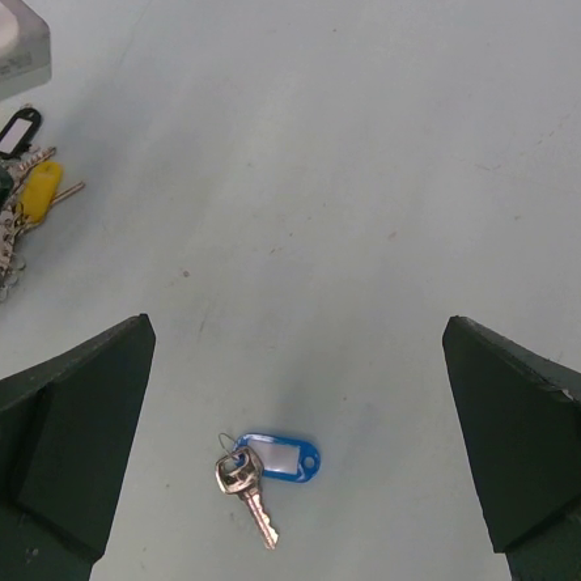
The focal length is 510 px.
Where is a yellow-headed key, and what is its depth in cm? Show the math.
Location: (43, 181)
Edges: (27, 219), (52, 161)
Size in pixels = √((52 - 27)² + (219 - 161)²) = 63 px
True size ≈ 4.6 cm
Distance = focal length × true size / size in pixels = 510 × 4.6 / 63 = 37.2 cm
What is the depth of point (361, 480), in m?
0.28
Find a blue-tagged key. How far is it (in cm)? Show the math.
Location: (291, 459)
Edges: (273, 476), (280, 438)
Size in pixels = √((280 - 273)² + (476 - 438)²) = 39 px
True size ≈ 2.1 cm
Distance = focal length × true size / size in pixels = 510 × 2.1 / 39 = 27.5 cm
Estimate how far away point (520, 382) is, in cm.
9.9
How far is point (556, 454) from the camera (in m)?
0.09
